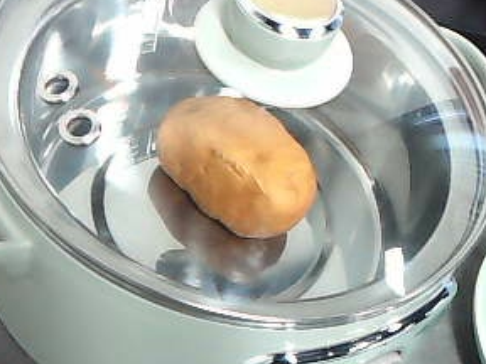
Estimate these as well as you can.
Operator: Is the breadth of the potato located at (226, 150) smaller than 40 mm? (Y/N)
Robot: N.
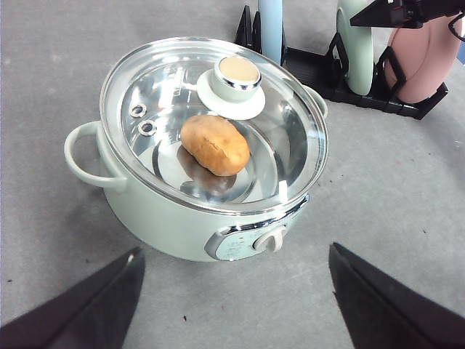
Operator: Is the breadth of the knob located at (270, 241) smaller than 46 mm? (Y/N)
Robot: Y.
